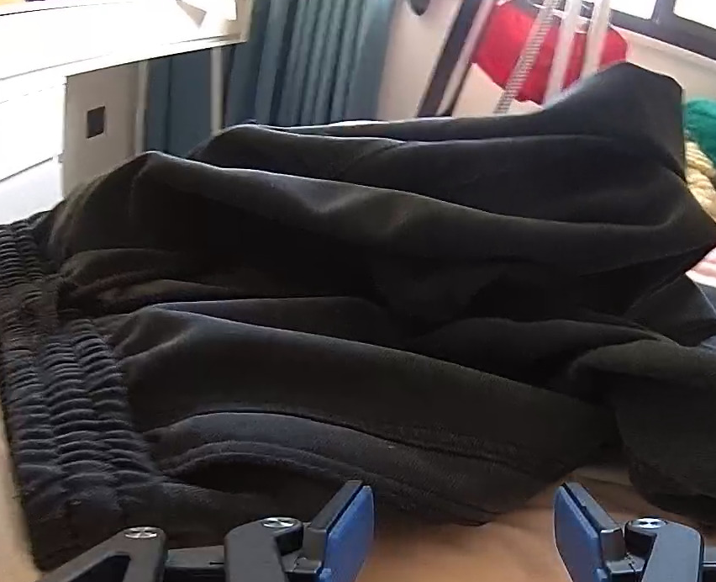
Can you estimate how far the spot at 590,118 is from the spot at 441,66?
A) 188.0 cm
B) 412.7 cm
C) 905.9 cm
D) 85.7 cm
D)
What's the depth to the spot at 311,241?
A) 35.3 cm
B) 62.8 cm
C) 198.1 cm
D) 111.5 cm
A)
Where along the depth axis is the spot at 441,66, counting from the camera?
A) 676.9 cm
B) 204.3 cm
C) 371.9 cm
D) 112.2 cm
D)
